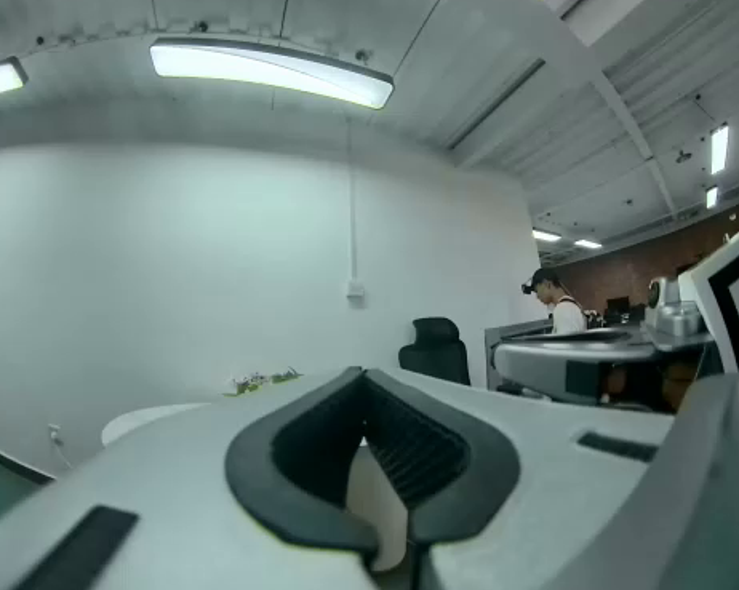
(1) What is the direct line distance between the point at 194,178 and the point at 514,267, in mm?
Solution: 2542 millimetres
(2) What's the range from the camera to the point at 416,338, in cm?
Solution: 133.5 centimetres
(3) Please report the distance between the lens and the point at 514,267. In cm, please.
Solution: 201.5 centimetres
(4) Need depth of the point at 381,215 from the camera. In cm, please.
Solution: 152.4 centimetres
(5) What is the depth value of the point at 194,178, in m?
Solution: 1.078 metres
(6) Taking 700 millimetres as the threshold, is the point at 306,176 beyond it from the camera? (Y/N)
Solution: Y
